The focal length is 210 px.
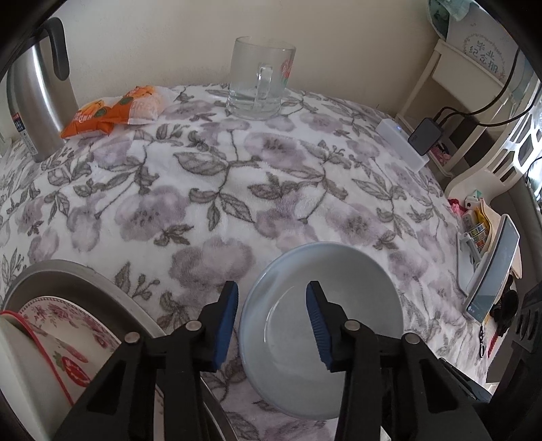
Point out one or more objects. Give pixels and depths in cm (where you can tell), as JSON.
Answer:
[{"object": "flowered blanket", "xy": [237, 189], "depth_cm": 19.9}, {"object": "pale blue bowl", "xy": [292, 328], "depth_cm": 13.7}, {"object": "strawberry-patterned bowl", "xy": [50, 356]}, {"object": "glass mug", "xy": [261, 77]}, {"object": "metal tray", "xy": [84, 275]}, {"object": "floral plate", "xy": [67, 318]}]

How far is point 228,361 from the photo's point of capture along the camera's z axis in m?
0.13

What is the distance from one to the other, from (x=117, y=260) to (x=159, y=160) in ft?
0.39

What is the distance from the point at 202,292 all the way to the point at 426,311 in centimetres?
24.1

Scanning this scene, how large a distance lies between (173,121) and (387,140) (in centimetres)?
36.3

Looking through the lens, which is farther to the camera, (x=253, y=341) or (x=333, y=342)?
(x=253, y=341)

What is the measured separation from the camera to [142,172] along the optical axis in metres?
0.19

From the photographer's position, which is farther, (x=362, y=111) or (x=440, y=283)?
(x=362, y=111)

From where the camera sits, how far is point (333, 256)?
0.448ft

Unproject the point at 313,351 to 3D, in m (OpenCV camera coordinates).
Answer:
(0.032, 0.087, 0.134)

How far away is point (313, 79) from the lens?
352 mm

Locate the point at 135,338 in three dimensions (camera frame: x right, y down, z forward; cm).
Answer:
(-5.6, 4.3, 6.4)

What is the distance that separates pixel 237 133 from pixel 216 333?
0.23m

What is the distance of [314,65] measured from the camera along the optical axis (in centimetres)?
32.4

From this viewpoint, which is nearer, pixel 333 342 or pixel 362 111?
pixel 333 342

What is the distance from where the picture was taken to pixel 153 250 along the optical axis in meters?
0.16

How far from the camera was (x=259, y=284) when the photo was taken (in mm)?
114

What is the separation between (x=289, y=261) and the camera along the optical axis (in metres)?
0.13
